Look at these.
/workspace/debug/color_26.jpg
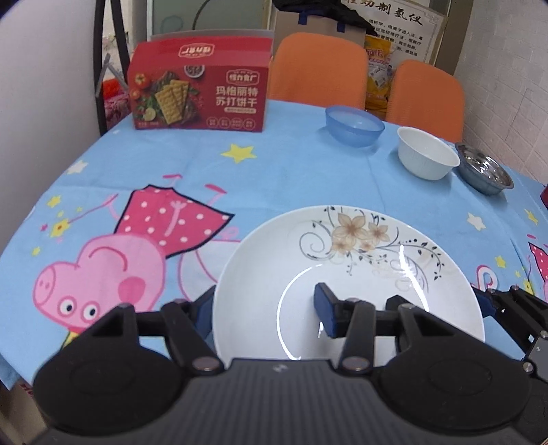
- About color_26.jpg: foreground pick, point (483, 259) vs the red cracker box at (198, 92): point (483, 259)
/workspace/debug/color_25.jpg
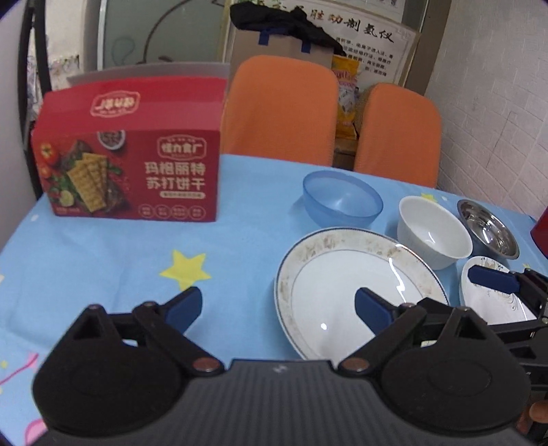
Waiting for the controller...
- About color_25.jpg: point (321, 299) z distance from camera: 0.23 m
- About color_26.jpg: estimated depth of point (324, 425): 0.04 m
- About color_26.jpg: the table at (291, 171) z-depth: 0.32 m
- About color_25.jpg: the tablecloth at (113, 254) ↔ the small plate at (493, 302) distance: 0.47 m
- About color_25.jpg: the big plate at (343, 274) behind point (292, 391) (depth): 0.20 m
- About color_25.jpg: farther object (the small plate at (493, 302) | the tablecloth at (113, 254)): the small plate
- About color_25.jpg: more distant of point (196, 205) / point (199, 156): point (196, 205)
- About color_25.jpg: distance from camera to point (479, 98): 0.72 m
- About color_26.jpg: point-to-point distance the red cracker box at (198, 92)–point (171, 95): 0.05 m
